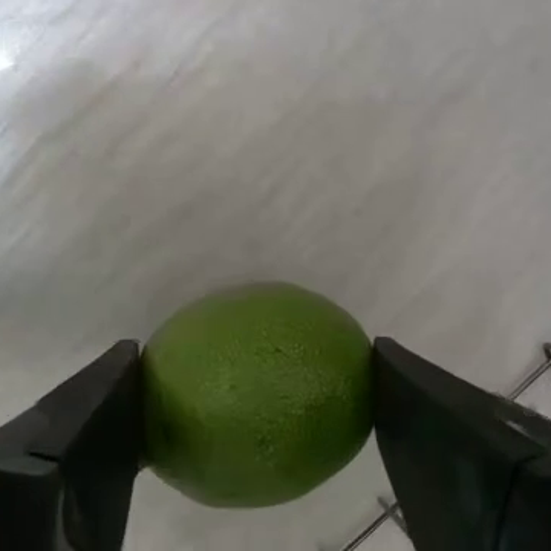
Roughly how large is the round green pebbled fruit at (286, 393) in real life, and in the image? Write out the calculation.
Real span ≈ 4.3 cm
Endpoints: (145, 399), (369, 391)
Span in the image = sqrt((369 - 145)^2 + (399 - 391)^2) = 224 px
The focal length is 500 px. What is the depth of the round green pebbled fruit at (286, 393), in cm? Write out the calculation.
Distance = focal length * real span / span in the image = 500 * 4.3 / 224 = 9.6 cm
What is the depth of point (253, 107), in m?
0.12
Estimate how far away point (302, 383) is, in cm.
8.9
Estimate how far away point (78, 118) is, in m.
0.11
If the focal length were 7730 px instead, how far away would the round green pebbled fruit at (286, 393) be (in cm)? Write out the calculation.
Distance = focal length * real span / span in the image = 7730 * 4.3 / 224 = 148.4 cm
